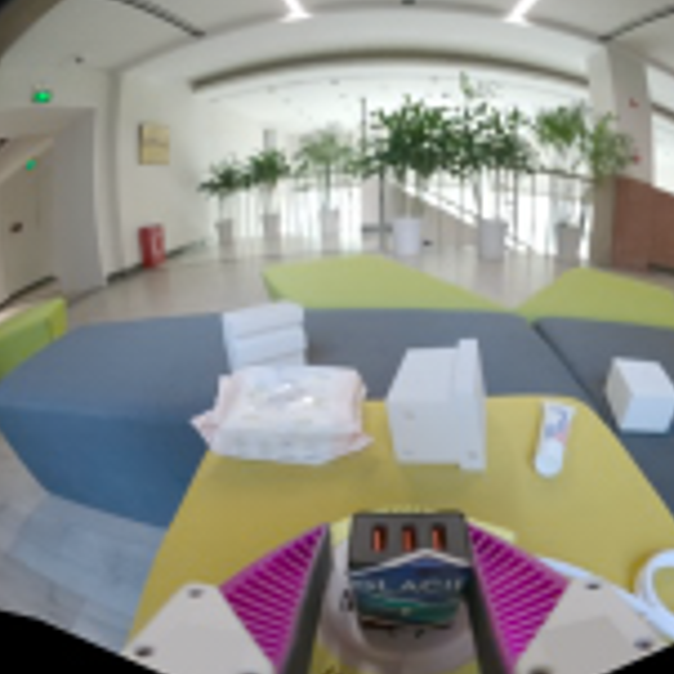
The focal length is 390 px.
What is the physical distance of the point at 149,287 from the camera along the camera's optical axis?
3.671 m

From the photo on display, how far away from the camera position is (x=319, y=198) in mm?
5747

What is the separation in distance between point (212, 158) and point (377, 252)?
13.592ft

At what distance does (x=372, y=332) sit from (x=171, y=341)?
0.423 m

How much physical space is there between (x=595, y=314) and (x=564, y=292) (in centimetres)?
19.9

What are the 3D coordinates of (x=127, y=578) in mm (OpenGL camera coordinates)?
(-452, -467, -592)

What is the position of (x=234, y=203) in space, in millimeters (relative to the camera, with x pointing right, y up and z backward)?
(-1721, 2217, -6027)

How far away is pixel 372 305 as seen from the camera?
0.929m

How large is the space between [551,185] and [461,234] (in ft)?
4.298

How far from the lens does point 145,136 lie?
4.487m

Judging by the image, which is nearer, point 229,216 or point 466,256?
point 466,256

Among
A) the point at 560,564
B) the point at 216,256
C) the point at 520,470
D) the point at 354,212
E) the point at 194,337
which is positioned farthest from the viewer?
the point at 354,212

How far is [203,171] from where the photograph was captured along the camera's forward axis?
608.2 cm

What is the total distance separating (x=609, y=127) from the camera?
3218 mm

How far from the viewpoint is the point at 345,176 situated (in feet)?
18.168

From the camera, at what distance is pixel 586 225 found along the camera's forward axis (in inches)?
155.97

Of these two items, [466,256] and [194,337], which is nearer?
[194,337]

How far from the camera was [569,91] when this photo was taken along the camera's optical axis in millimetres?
4709

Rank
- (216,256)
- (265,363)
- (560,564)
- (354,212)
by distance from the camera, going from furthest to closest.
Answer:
(354,212) > (216,256) > (265,363) > (560,564)

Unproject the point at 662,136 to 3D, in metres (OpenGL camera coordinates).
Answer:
(5.100, 3.589, -3.951)

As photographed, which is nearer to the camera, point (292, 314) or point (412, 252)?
point (292, 314)

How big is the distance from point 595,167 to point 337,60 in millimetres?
4205

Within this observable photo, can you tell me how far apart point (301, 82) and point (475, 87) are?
3434 mm
